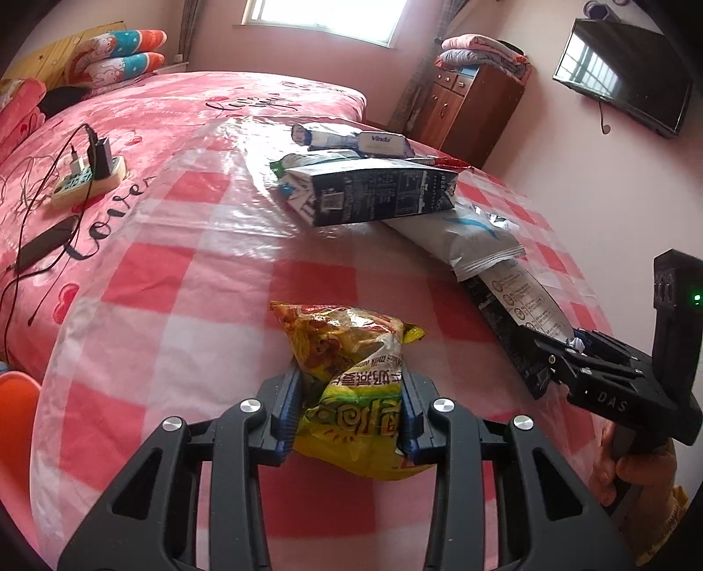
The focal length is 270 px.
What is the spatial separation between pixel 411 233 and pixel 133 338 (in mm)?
208

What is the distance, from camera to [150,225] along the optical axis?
6.46 inches

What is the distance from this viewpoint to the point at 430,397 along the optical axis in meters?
0.08

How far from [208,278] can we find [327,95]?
44.99 inches

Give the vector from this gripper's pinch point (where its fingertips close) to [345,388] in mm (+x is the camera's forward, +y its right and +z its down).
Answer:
(-48, 0, -2)

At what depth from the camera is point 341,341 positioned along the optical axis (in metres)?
0.10

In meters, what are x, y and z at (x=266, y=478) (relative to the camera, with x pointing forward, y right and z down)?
(0.094, -0.036, 0.086)

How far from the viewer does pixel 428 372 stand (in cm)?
15.1

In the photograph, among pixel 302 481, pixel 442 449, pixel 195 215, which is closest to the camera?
pixel 442 449

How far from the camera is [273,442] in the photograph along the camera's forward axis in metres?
0.06

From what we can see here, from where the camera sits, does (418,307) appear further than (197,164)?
No

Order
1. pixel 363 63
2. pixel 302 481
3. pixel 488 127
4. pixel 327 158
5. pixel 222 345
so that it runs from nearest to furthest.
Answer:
pixel 302 481
pixel 222 345
pixel 327 158
pixel 488 127
pixel 363 63

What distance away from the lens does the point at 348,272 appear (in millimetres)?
185

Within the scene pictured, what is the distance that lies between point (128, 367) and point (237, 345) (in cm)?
6.5

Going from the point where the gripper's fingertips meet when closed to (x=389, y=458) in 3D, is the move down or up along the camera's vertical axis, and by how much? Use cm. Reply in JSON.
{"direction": "down", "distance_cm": 2.1}

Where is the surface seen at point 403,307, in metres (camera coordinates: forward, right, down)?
(0.178, 0.038, 0.014)

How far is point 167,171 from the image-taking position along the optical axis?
0.21 metres

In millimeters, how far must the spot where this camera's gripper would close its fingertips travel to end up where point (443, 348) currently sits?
72

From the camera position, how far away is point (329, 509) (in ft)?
0.30

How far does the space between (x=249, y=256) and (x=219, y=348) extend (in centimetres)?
6.9

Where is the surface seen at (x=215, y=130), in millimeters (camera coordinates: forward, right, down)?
(291, -180, -214)

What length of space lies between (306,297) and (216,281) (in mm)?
58

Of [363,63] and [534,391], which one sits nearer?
[534,391]

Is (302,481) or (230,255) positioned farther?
(230,255)

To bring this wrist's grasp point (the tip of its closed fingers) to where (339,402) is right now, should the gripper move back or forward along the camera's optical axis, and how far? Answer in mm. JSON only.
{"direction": "back", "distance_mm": 51}

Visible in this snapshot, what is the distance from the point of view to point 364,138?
0.26 m

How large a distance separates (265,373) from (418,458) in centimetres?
9.0
